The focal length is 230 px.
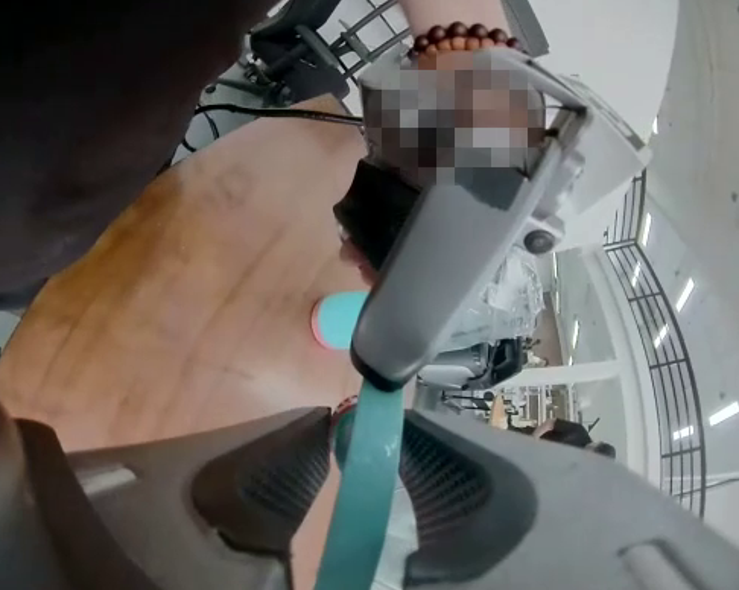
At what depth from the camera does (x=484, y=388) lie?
156.7 cm

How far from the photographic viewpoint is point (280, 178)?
312mm

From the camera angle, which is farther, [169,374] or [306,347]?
[306,347]

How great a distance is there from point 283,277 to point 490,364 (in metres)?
1.651

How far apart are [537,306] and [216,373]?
110.3 centimetres

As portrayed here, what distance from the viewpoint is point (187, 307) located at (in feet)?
0.656

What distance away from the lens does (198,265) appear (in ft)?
0.702

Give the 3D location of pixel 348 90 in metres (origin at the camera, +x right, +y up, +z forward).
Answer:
(-0.116, 1.196, 1.075)

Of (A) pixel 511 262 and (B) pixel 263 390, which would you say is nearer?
(B) pixel 263 390

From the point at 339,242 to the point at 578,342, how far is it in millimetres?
5857

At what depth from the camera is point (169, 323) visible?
0.603 feet

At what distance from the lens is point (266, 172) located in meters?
0.294

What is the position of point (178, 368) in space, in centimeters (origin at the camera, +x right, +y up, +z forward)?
(-18.8, -7.3, 18.2)

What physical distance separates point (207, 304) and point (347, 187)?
0.339m

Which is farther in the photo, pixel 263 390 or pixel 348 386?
pixel 348 386

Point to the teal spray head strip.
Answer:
(365,513)

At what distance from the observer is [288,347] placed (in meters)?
0.283

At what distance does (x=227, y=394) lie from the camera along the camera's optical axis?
0.699ft
